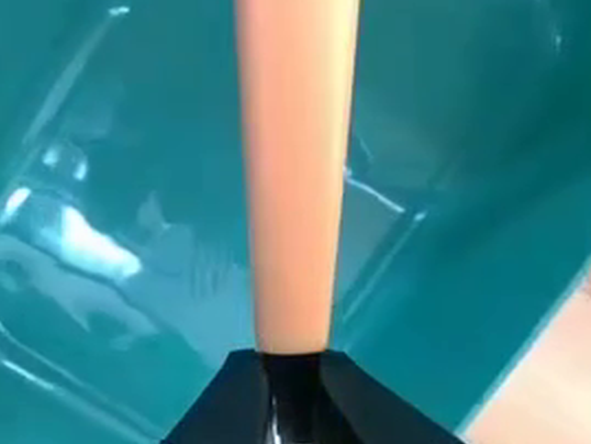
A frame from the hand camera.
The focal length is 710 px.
<question>Depth estimate for the orange-handled silver fork at pixel <299, 119>, please. No need to be exact. Say it as you would aloud.</question>
<answer>Ten centimetres.</answer>
<question>In this image, which is closer: point <381, 121> or point <20, 36>?</question>
<answer>Point <20, 36>.</answer>
<question>how far is the orange-handled silver fork at pixel <299, 119> from point <233, 343> in real life
No need to be exact. Say it as you would aloud.</question>
<answer>Nineteen centimetres.</answer>
<question>Depth estimate for point <477, 1>, please. No need to be exact. Say it as you would aloud.</question>
<answer>Twenty-seven centimetres.</answer>
<question>the depth at point <16, 218>? No need to be exact. Say it as you would aloud.</question>
<answer>Twenty-five centimetres.</answer>
<question>Give the depth of point <5, 339> relative to the camera. No need to be exact. Say it as you would aloud.</question>
<answer>Twenty-six centimetres.</answer>
